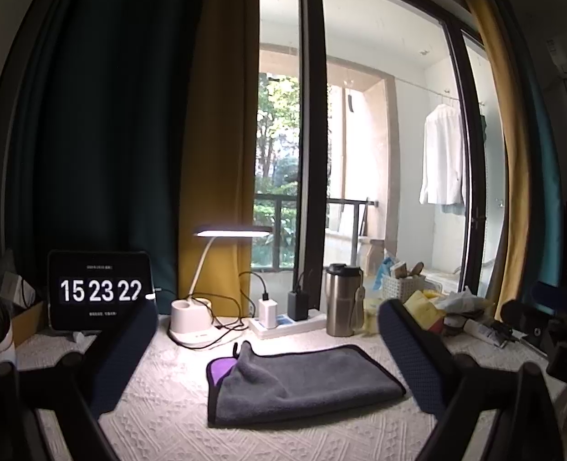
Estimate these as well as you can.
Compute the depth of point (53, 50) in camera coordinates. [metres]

0.395 metres.

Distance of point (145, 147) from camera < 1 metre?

Yep.

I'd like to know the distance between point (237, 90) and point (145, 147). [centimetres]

23.9 centimetres.

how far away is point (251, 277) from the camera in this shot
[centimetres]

103.8 centimetres.

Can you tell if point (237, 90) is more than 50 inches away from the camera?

Nope.

